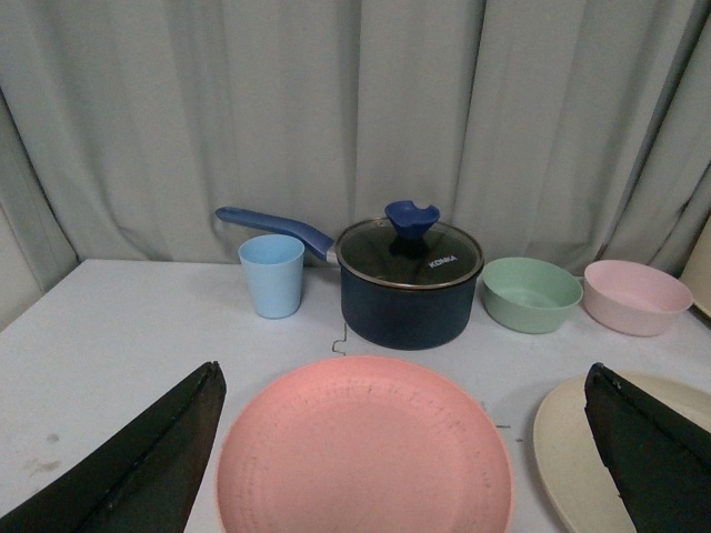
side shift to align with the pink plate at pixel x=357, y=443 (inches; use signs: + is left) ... 0.3
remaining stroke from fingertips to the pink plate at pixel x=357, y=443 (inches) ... 7.2
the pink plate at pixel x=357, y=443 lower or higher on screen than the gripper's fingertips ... lower
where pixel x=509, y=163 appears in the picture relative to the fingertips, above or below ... above
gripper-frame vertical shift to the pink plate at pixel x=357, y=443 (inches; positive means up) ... -10.0
